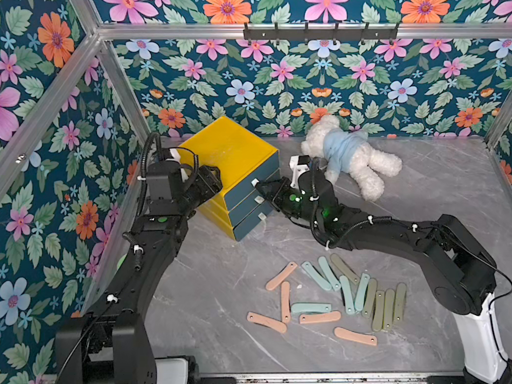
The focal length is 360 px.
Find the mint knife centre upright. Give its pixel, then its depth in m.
(349, 305), 0.870 m
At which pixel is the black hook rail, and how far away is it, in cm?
(276, 34), 93.6 cm
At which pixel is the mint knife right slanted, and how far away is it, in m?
(363, 287), 0.896 m
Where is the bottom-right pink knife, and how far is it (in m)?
(368, 340), 0.825 m
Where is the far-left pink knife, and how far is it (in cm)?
(256, 318), 85.0 cm
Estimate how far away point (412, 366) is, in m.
0.794
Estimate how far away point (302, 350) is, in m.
0.816
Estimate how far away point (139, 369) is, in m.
0.429
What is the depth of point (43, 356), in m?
0.783
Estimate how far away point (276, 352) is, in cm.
81.5
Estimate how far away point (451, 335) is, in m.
0.834
